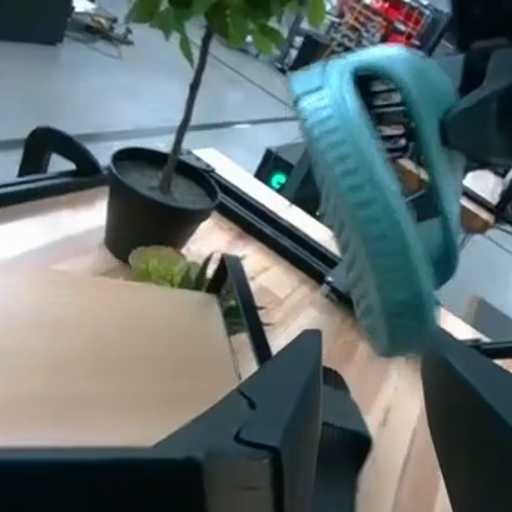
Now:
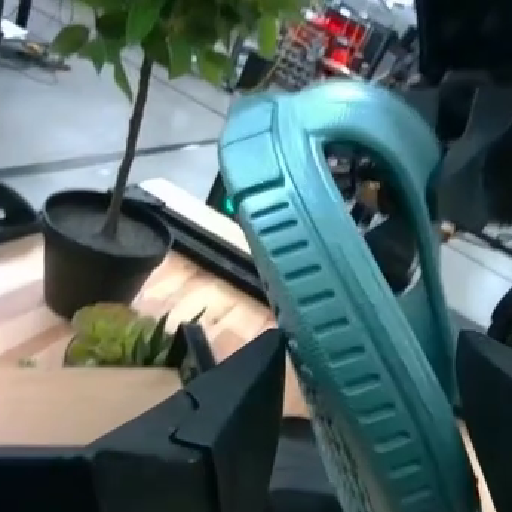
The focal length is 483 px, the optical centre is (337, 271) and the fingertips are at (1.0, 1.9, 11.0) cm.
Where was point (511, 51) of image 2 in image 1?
out of view
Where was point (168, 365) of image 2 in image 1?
[209, 292]
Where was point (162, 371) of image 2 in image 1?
[205, 296]
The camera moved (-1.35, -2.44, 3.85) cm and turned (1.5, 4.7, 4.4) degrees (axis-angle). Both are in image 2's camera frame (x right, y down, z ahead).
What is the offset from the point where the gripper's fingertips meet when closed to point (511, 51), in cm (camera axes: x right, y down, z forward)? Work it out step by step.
Same point in image 1: out of view, so can't triangulate
Depth by eye ≈ 21.0 cm
Right of the camera ≈ 7.7 cm
Down from the camera ≈ -9.7 cm
From the fingertips = (right, down, depth) - fingertips = (7.7, -9.7, 21.0) - (1.0, 1.9, 11.0) = (6.7, -11.6, 10.0) cm
Between the fingers? no
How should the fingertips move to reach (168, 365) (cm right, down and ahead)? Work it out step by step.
Same point in image 1: (209, 292)
Lens distortion: small
Without the rotation = (209, 292) rotated by (-1.5, -4.7, -4.4) degrees = (168, 317)
Parallax in y = 317 - 365 = -48 px
Pixels from centre = 317 - 271 = 46 px
Depth = (focal length × move down - pixels from centre × move ahead) / parallax = (483 × (-2.44) - 46 × 3.85) / (-48) = (-1178.52 - 177.1) / (-48) = -1355.62 / (-48) = 28.2 cm
Right of the camera = (x - centre x) × depth / focal length = (168 - 337) × 28.2 / 483 = -9.9 cm
Down from the camera = (y - centre y) × depth / focal length = (365 - 271) × 28.2 / 483 = 5.5 cm
From the fingertips = (right, down, depth) - fingertips = (-9.9, 5.5, 28.2) - (1.0, 1.9, 11.0) = (-10.9, 3.6, 17.2) cm
Between the fingers? no
